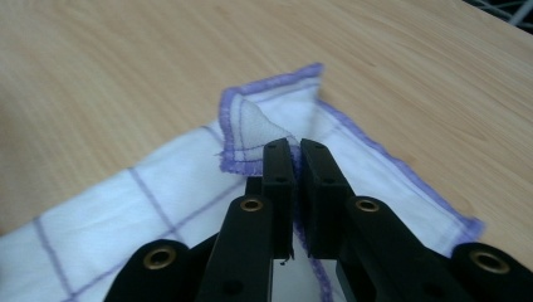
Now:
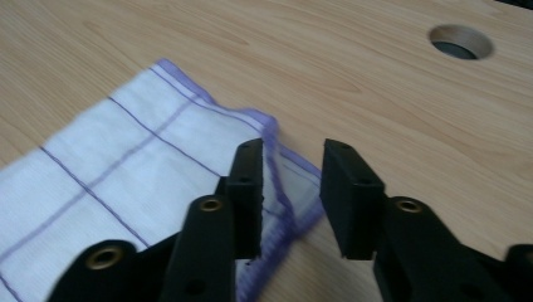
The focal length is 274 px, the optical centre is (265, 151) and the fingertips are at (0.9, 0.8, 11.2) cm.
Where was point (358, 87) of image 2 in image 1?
[484, 135]
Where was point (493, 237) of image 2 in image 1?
out of view
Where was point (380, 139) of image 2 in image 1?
[508, 191]
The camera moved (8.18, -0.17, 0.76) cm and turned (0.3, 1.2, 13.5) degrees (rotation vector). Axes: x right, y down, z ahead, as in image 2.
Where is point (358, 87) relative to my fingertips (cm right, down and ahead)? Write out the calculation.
Match in image 1: (484, 135)
Lens distortion: small
With the camera's turn undone = (484, 135) rotated by (-0.3, -1.2, -13.5) degrees = (465, 88)
Disparity in x = 465 − 358 = 107 px
Pixels from centre = 465 − 265 = 200 px
Depth = (focal length × move right − pixels from centre × move ahead) / disparity = (274 × 8.18 − 200 × 0.76) / 107 = (2241.32 − 152) / 107 = 2089.32 / 107 = 19.5 cm
Right of the camera = (x − centre x) × depth / focal length = (358 − 265) × 19.5 / 274 = 6.6 cm
Down from the camera = (y − centre y) × depth / focal length = (87 − 151) × 19.5 / 274 = -4.6 cm
Offset = (right, down, depth) − fingertips = (6.6, -4.6, 19.5) − (0.9, 0.8, 11.2) = (5.7, -5.4, 8.3) cm
Between the fingers? no
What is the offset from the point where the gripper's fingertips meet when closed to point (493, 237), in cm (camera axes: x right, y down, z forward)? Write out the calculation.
Match in image 1: out of view, so can't triangulate
Depth ≈ 13.2 cm
Right of the camera = (x − centre x) × depth / focal length = (493 − 265) × 13.2 / 274 = 11.0 cm
Down from the camera = (y − centre y) × depth / focal length = (237 − 151) × 13.2 / 274 = 4.1 cm
Offset = (right, down, depth) − fingertips = (11.0, 4.1, 13.2) − (0.9, 0.8, 11.2) = (10.1, 3.3, 2.0) cm
Between the fingers? no
